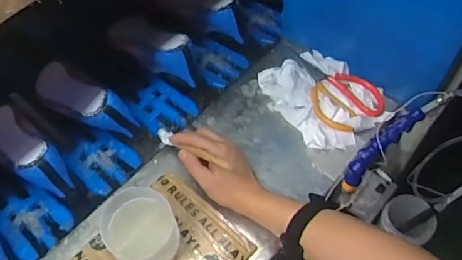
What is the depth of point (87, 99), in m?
0.704
